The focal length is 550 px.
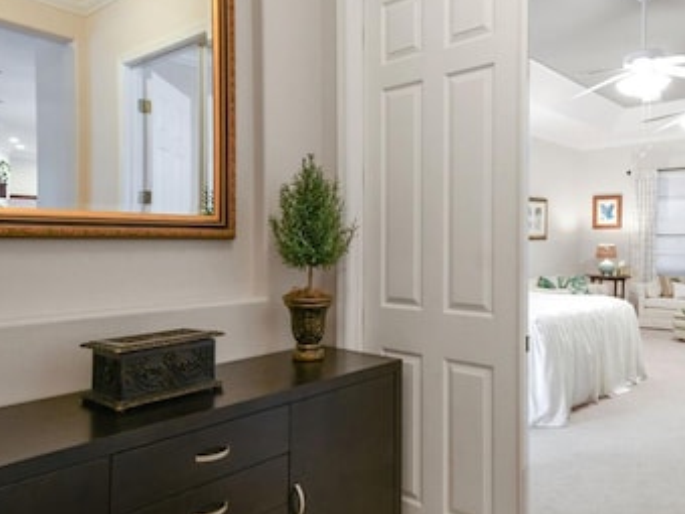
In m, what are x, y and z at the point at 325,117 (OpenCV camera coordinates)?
(-0.07, -0.62, 2.43)

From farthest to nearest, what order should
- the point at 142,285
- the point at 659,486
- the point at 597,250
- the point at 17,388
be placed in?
the point at 597,250, the point at 659,486, the point at 142,285, the point at 17,388

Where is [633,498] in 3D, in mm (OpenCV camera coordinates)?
(1490, 1232, 2693)

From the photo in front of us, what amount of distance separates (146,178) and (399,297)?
106 cm

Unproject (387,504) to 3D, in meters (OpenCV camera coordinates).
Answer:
(0.18, 0.92, 2.02)

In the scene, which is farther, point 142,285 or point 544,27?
point 544,27

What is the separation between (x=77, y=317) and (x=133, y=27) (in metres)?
1.00

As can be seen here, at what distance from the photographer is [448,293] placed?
6.83 ft

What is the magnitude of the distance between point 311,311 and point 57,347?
0.82m

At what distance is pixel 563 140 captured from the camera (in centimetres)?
832

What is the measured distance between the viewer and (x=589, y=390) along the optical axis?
424cm

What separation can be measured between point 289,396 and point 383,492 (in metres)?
0.63

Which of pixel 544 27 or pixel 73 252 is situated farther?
pixel 544 27

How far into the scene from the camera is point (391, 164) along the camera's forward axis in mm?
2262

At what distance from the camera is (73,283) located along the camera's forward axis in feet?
5.86

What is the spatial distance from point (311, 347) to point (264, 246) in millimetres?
473

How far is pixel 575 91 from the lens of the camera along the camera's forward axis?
22.5ft

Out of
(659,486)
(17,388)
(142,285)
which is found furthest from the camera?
(659,486)

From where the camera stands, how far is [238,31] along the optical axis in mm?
2218

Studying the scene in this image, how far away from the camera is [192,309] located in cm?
202

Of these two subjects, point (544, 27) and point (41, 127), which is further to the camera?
point (544, 27)

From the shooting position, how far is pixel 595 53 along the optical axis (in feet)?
17.0

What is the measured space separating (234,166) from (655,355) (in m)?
5.76
